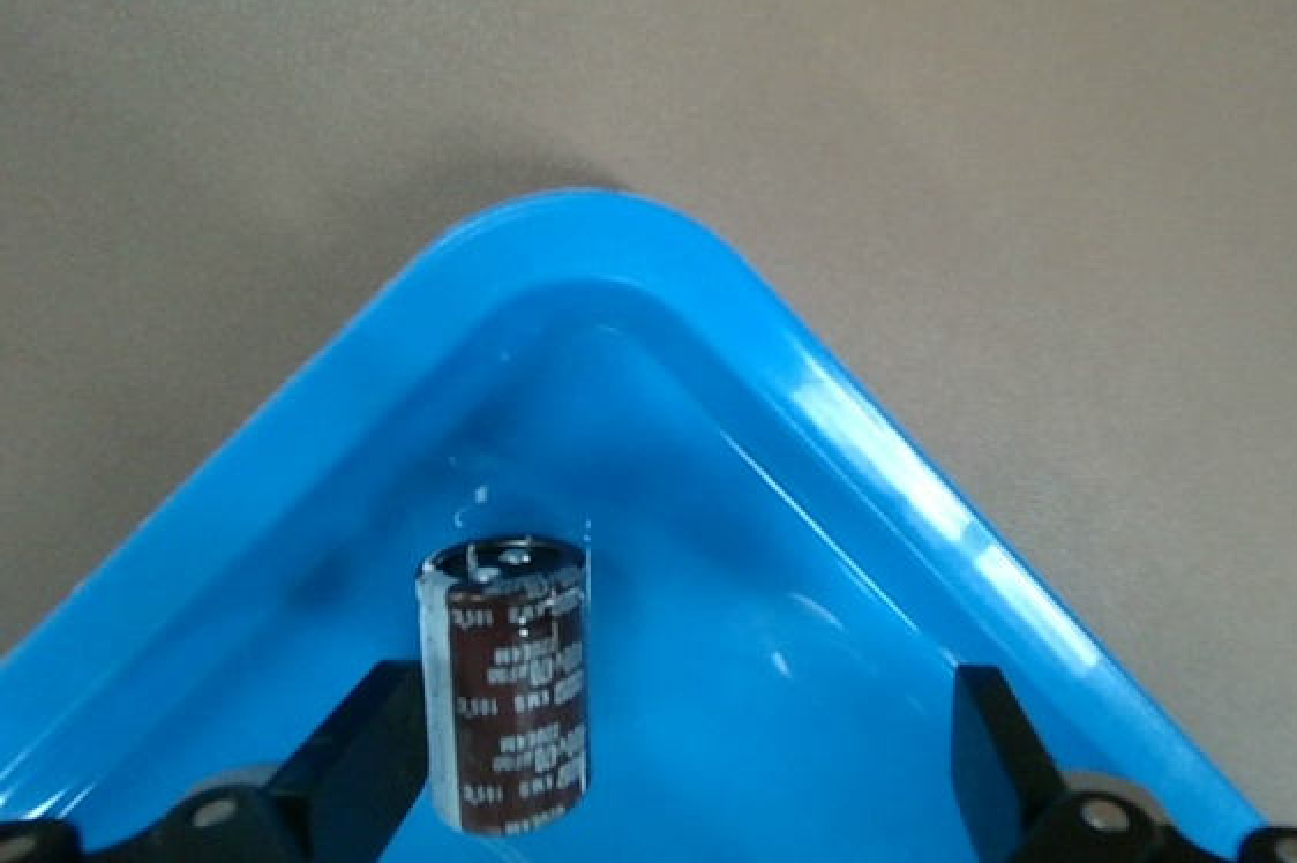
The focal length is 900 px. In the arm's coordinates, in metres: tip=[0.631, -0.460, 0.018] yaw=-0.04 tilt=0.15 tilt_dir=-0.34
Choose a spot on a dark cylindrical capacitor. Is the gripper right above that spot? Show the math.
Dark cylindrical capacitor: pixel (504, 601)
Going straight down, the gripper lands at: (680, 658)
Gap right in the image ≈ -0.031 m
Gap up in the image ≈ 0.027 m
Image right, in the arm's axes = (cos(yaw), sin(yaw)) = (cos(-0.04), sin(-0.04)) = (0.999, -0.040)
Image up, in the arm's axes = (-sin(yaw), cos(yaw)) = (0.040, 0.999)
Move = gap right × image right + gap up × image up = -0.031 × (0.999, -0.040) + 0.027 × (0.040, 0.999) = (-0.030, 0.028) m
New position = tip + move = (0.631, -0.460) + (-0.030, 0.028) = (0.601, -0.432) m
Distance to move = √((-0.030)² + 0.028²) = 0.041 m
Lined up (within 0.02 m)? 0.041 ≥ 0.02, so no
